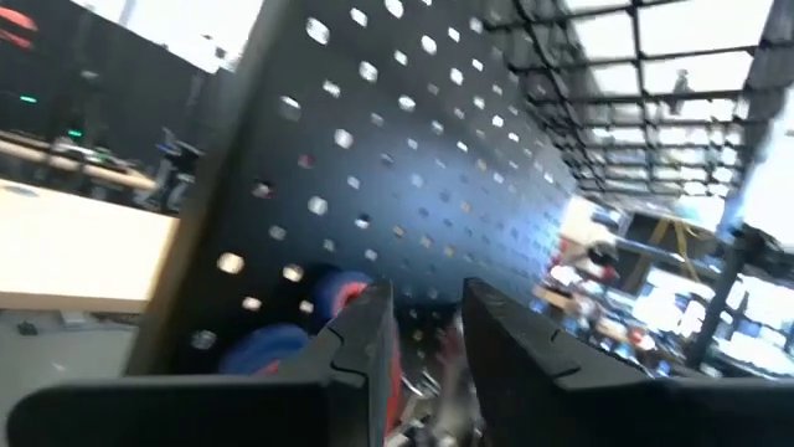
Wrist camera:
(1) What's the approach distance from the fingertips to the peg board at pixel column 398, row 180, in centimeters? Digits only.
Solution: 8.4
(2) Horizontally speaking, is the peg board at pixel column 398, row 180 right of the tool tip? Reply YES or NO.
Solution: NO
